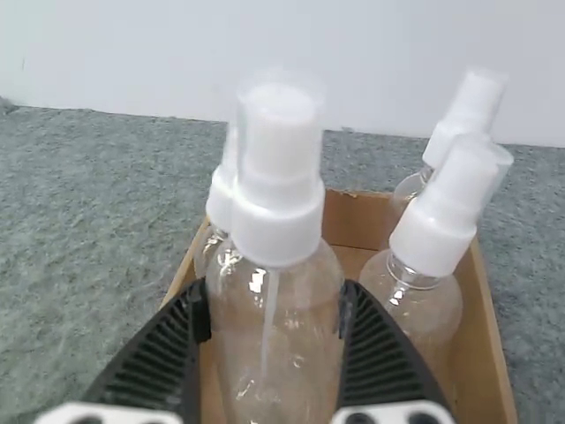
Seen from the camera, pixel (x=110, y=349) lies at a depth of 226 millimetres.
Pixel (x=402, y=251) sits 143 millimetres from the camera.
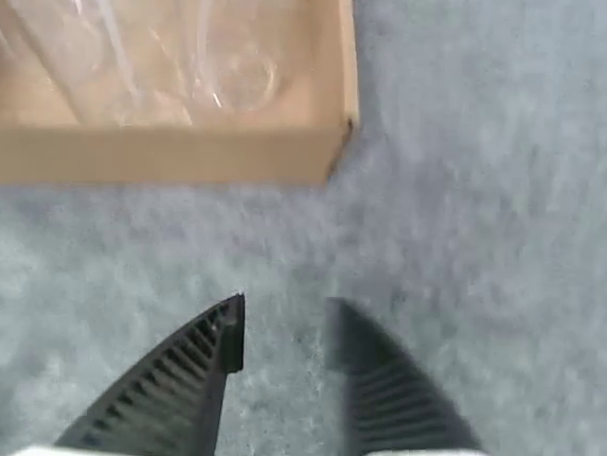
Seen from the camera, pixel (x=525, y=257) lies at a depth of 201 millimetres.
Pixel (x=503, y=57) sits 234 millimetres from the camera.
